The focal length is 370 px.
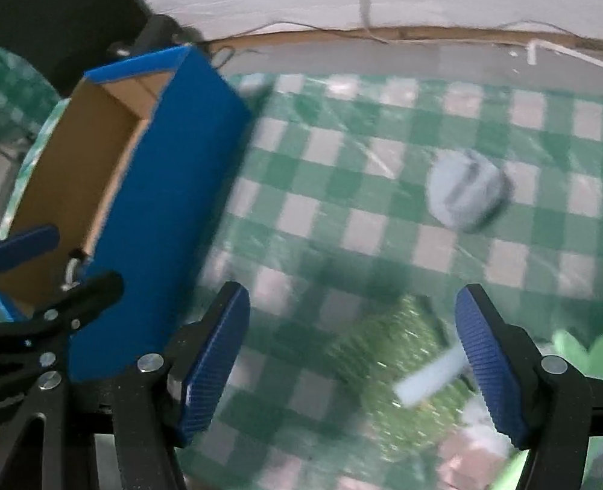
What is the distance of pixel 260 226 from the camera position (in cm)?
33.1

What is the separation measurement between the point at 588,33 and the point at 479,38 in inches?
11.33

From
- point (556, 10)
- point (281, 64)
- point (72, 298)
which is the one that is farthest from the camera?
point (281, 64)

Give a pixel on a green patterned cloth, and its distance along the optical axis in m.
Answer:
(397, 377), 0.253 m

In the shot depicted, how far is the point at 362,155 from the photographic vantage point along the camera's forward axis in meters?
0.325

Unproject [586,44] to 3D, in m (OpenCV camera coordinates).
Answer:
(0.673, -0.464, 0.596)

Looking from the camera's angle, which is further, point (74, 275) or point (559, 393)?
point (74, 275)

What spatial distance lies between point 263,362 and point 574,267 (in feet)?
0.859

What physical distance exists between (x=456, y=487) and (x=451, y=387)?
75 millimetres

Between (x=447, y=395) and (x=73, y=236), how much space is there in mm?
472

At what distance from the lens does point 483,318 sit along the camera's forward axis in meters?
0.091

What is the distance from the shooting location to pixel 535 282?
0.247 metres

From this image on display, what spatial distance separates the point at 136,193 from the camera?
27.7 cm

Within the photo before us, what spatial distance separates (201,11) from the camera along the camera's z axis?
94.1 centimetres

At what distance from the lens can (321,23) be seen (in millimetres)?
879

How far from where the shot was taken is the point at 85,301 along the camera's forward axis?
0.152m

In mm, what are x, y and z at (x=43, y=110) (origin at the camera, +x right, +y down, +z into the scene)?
(-605, -275, 663)

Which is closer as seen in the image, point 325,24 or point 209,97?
point 209,97
